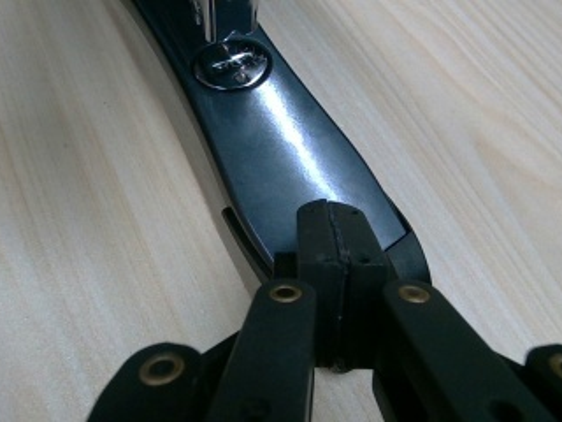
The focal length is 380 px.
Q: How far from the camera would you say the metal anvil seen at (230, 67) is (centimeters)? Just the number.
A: 13.9
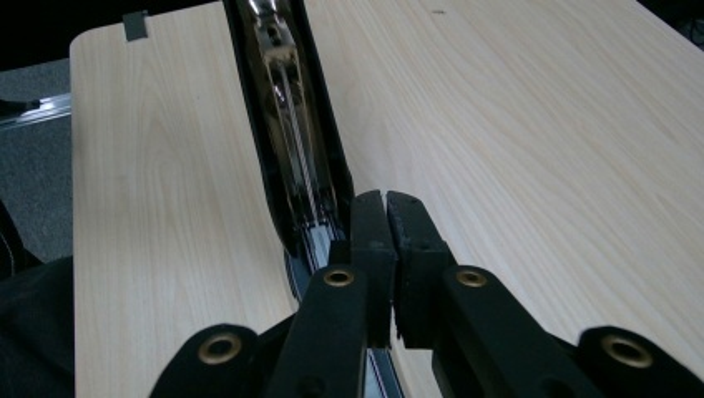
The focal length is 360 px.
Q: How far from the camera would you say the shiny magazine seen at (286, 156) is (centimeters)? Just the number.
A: 17.6
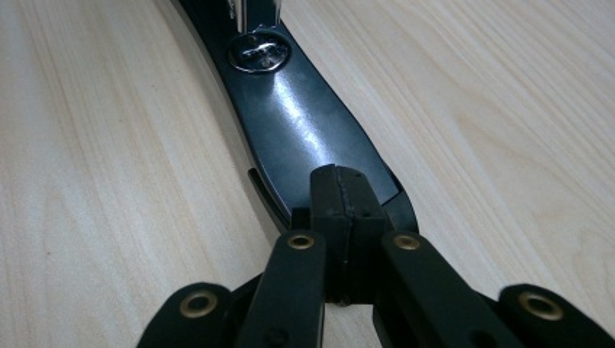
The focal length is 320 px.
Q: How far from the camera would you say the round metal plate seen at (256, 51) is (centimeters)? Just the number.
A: 13.6
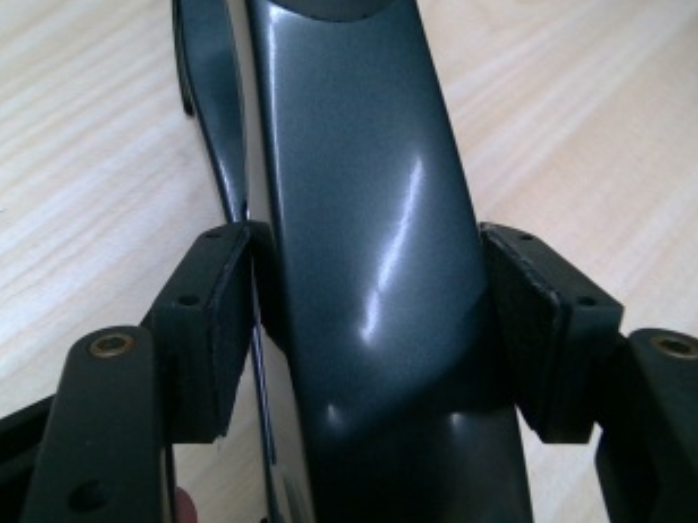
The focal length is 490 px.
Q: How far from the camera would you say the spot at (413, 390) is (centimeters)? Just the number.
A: 8.6
